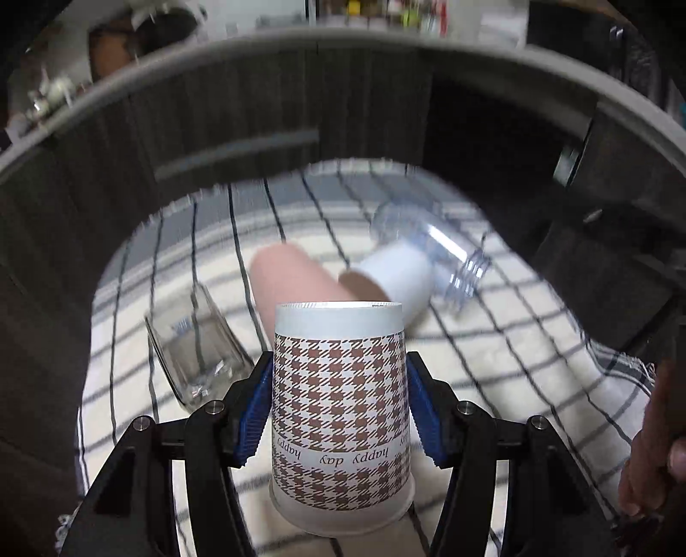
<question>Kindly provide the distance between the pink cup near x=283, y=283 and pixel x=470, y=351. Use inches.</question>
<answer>6.8 in</answer>
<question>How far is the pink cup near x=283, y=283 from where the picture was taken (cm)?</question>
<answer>18.5 cm</answer>
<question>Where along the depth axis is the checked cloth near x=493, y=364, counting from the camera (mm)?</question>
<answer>203 mm</answer>
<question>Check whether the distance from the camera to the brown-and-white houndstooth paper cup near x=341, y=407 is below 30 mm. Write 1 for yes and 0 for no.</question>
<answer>0</answer>
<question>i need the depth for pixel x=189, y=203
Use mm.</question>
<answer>391 mm</answer>
